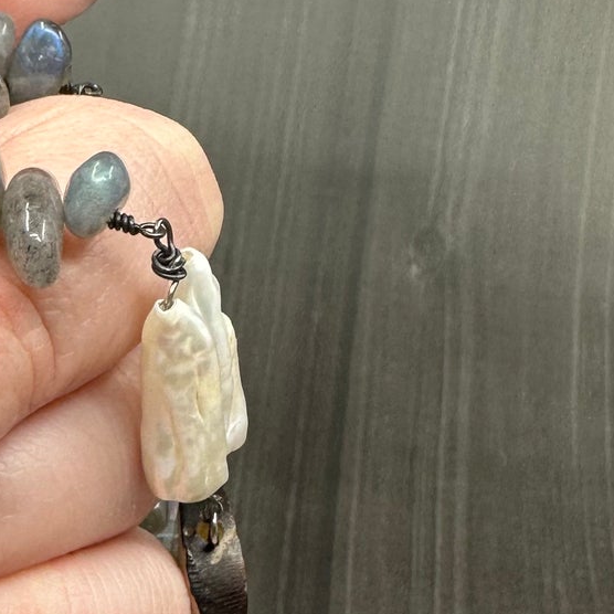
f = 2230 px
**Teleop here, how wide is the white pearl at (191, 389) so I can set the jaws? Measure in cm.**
About 0.8 cm.

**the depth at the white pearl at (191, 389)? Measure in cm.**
About 17.5 cm.

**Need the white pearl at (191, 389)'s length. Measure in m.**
About 0.020 m.

